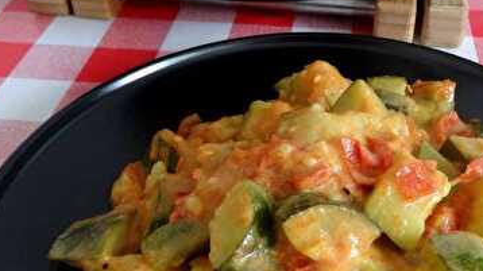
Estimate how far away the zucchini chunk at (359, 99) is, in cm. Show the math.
Endpoints: (331, 107), (386, 109)
True span: about 2.4 cm
Apparent span = sqrt((386 - 331)^2 + (109 - 107)^2) = 55 px
Focal length: about 610 px
Distance from the camera = focal length * true span / apparent span = 610 * 2.4 / 55 = 26.6 cm
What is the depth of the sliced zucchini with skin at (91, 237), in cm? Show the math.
Endpoints: (48, 255), (132, 227)
True span: about 3.3 cm
Apparent span = sqrt((132 - 48)^2 + (255 - 227)^2) = 89 px
Distance from the camera = focal length * true span / apparent span = 610 * 3.3 / 89 = 22.6 cm
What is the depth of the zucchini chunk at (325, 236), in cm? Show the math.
Endpoints: (284, 235), (378, 229)
True span: about 3.2 cm
Apparent span = sqrt((378 - 284)^2 + (235 - 229)^2) = 94 px
Distance from the camera = focal length * true span / apparent span = 610 * 3.2 / 94 = 20.8 cm
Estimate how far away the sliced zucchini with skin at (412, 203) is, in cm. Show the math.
Endpoints: (435, 161), (388, 237)
True span: about 3.2 cm
Apparent span = sqrt((435 - 388)^2 + (237 - 161)^2) = 89 px
Distance from the camera = focal length * true span / apparent span = 610 * 3.2 / 89 = 21.9 cm
